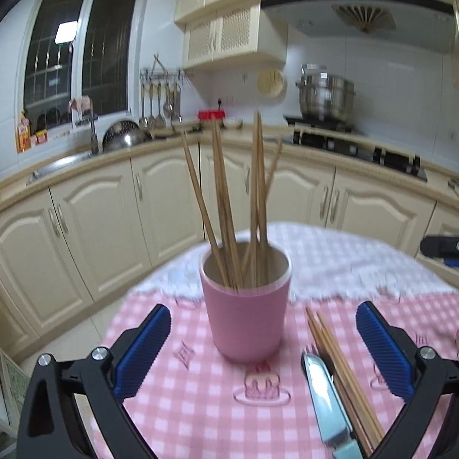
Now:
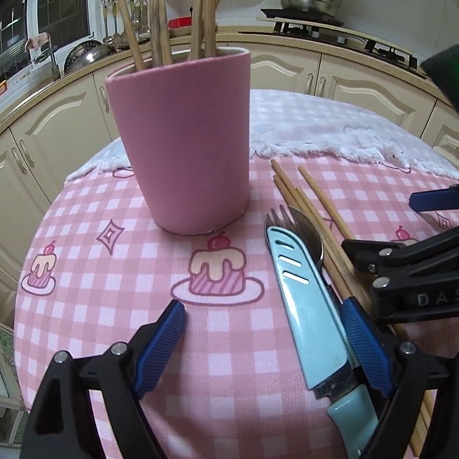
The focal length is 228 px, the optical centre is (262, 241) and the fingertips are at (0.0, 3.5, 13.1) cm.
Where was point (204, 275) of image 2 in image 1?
[254, 387]
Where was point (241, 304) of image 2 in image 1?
[277, 405]
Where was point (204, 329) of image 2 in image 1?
[255, 417]
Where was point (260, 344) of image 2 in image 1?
[288, 425]
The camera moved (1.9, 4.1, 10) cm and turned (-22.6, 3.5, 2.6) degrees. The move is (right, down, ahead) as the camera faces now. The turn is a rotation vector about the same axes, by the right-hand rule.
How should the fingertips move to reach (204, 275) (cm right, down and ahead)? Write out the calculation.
In image 1: (254, 387)
Lens distortion: large, but it has little effect on this depth
With the camera's turn undone = (254, 387) rotated by (22.6, -3.5, -2.6) degrees = (246, 282)
Shift in x = 246 - 204 = 42 px
Pixels from centre = 246 - 262 = -16 px
Depth = (focal length * move right - pixels from centre * move ahead) / shift = (228 * 1.9 - (-16) * 10) / 42 = (433.2 - (-160)) / 42 = 593.2 / 42 = 14.1 cm
Right of the camera = (x - centre x) * depth / focal length = (204 - 262) * 14.1 / 228 = -3.6 cm
Down from the camera = (y - centre y) * depth / focal length = (275 - 241) * 14.1 / 228 = 2.1 cm
From the fingertips = (right, down, depth) - fingertips = (-3.6, 2.1, 14.1) - (0.0, 3.5, 13.1) = (-3.6, -1.4, 1.0) cm
Is that point where the fingertips would close? maybe
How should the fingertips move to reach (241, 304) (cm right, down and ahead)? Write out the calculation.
In image 1: (277, 405)
Lens distortion: too large to triangulate
Estimated depth ~ 12.5 cm
Right of the camera ~ -1.2 cm
Down from the camera ~ 3.6 cm
From the fingertips = (right, down, depth) - fingertips = (-1.2, 3.6, 12.5) - (0.0, 3.5, 13.1) = (-1.2, 0.1, -0.6) cm
Is that point where the fingertips would close? yes
